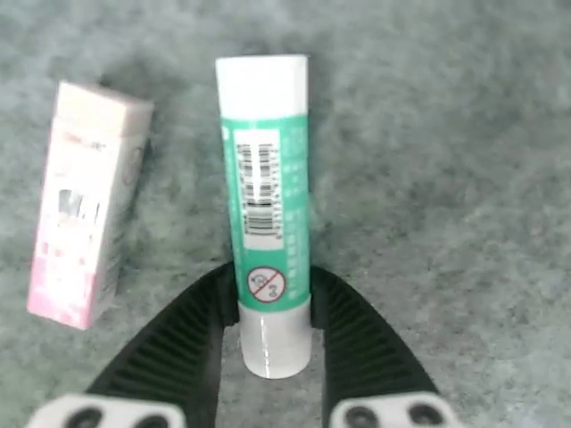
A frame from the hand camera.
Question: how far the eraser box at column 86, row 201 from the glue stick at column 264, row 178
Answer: 1.7 in

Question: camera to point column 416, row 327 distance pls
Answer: 5.1 in

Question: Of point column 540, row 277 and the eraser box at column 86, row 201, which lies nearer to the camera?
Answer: The eraser box at column 86, row 201

